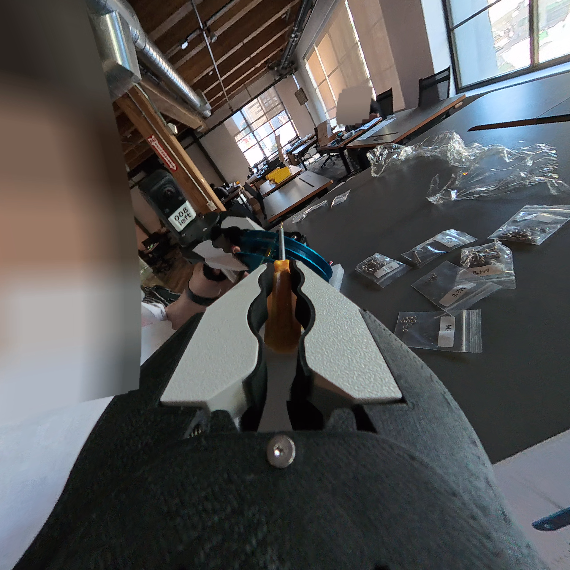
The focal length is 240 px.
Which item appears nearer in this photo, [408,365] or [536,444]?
[408,365]

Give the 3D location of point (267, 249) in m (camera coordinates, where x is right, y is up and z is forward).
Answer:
(-0.017, 0.036, 0.239)

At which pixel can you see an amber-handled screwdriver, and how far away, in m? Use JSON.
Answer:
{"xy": [282, 308], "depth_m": 0.125}

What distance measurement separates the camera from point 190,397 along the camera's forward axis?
0.065 metres

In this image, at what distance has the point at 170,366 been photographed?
0.240ft

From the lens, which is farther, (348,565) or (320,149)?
(320,149)

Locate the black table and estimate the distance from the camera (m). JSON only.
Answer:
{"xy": [401, 222], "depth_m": 0.351}

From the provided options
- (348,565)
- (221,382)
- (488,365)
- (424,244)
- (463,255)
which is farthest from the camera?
(424,244)

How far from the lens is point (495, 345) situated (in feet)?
0.553

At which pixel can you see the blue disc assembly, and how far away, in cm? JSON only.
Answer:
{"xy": [296, 250], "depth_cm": 20.9}

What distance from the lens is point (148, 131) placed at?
2.960 meters

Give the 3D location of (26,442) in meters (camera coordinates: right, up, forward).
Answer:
(-0.235, -0.143, 0.217)

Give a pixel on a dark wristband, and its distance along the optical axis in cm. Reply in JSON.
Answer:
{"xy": [200, 296], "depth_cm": 38.3}

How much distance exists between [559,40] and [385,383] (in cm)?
482.9

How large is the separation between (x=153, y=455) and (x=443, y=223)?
0.355 metres

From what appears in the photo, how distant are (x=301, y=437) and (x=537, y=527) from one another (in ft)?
0.461

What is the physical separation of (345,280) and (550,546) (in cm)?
24.7

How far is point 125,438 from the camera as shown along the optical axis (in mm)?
56

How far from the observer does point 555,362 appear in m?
0.145

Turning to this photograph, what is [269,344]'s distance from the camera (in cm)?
12.3

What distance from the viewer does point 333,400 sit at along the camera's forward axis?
6.7cm
